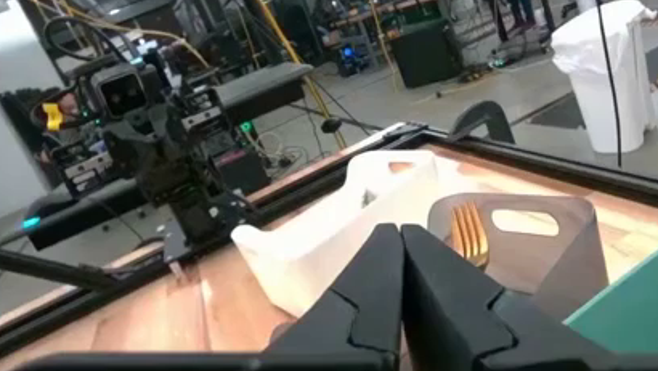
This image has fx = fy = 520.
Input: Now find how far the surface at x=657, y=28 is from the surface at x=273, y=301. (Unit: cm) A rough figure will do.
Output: Just about 414 centimetres.
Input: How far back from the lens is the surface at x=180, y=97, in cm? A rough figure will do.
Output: Depth: 63 centimetres.
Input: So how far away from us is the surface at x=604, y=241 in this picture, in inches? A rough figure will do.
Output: I'd say 17 inches.
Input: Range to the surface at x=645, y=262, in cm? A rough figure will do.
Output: Depth: 25 centimetres.
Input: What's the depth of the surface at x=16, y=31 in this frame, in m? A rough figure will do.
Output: I'd say 5.00 metres.
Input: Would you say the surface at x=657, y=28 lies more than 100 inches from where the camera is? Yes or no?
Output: Yes
